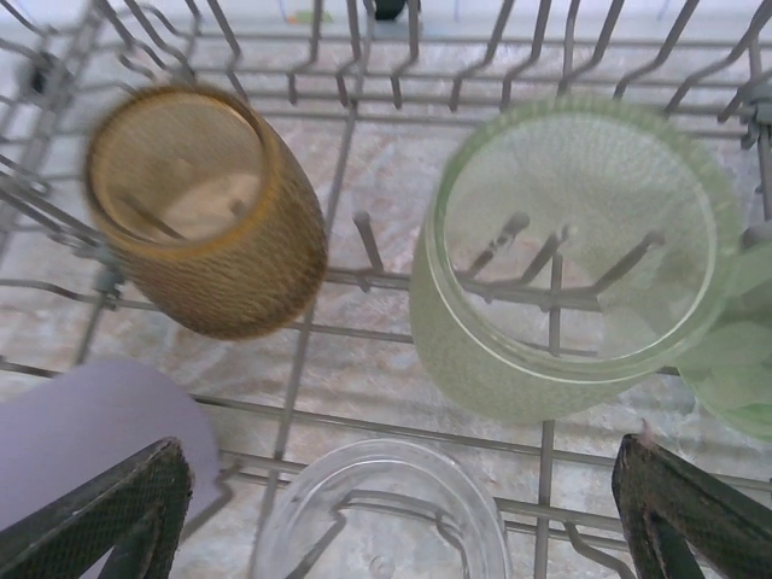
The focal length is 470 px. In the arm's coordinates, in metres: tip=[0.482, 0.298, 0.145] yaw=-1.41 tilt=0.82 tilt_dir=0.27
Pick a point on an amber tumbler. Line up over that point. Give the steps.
Amber tumbler: at (205, 211)
Spot straight below the gripper: (432, 466)
Gap right in the image: about -0.049 m
Gap up in the image: about 0.060 m
Image right, in the arm's axes = (cos(yaw), sin(yaw)) = (cos(-1.41), sin(-1.41)) = (0.160, -0.987)
Image up, in the arm's axes = (-sin(yaw), cos(yaw)) = (0.987, 0.160)
Move = gap right * image right + gap up * image up = -0.049 * (0.160, -0.987) + 0.060 * (0.987, 0.160) = (0.051, 0.058) m
Target = tip + move = (0.482, 0.298) + (0.051, 0.058) = (0.533, 0.356) m
Distance to move = sqrt(0.051^2 + 0.058^2) = 0.077 m
Lined up before moving (within 0.02 m)? 0.077 >= 0.02, so no
